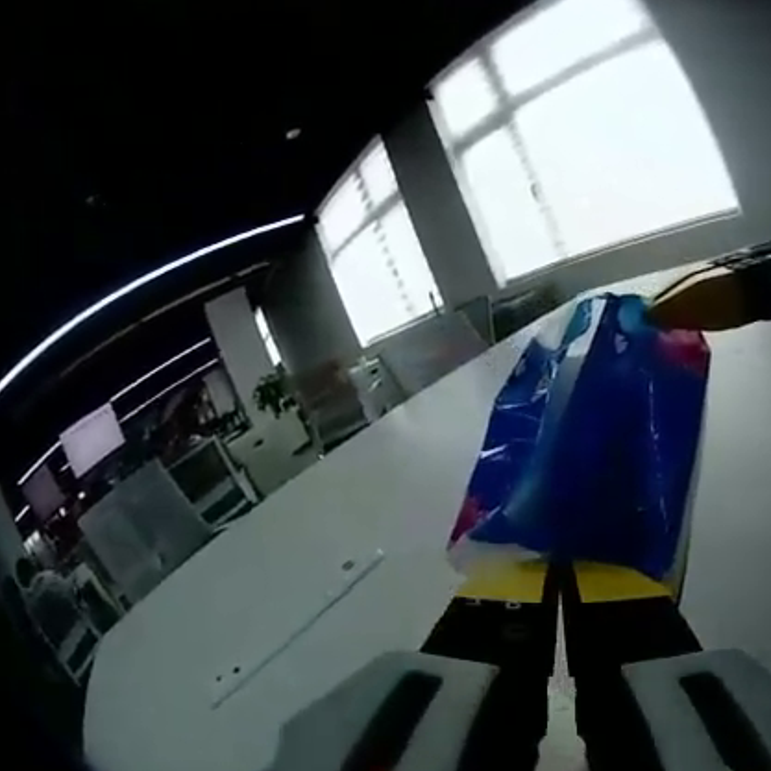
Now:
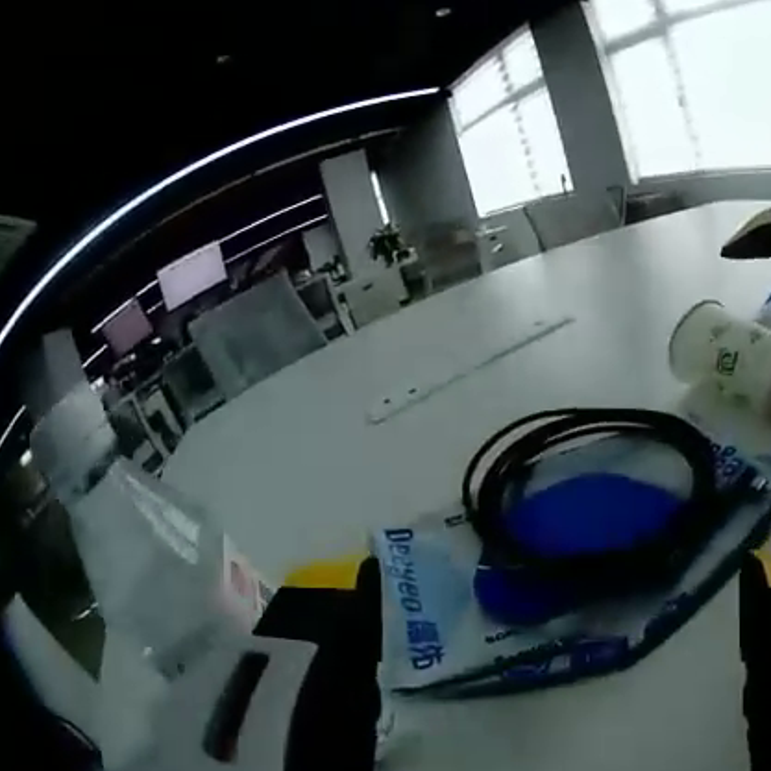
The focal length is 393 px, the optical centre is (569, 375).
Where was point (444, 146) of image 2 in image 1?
[318, 276]
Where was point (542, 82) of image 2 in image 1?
[398, 195]
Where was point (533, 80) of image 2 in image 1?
[390, 194]
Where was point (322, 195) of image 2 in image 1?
[210, 338]
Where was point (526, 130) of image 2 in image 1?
[390, 249]
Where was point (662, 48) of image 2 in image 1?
[509, 137]
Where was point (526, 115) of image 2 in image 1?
[388, 233]
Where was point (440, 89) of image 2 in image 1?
[307, 216]
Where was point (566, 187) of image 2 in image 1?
[436, 303]
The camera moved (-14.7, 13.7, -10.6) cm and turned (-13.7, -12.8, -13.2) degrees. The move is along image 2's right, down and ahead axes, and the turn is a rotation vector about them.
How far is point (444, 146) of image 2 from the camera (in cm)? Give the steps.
Same point in image 1: (318, 276)
Lens distortion: too large to triangulate
Depth ~ 431.2 cm
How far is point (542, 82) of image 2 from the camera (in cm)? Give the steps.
Same point in image 1: (398, 195)
Lens distortion: too large to triangulate
Depth ~ 285.5 cm
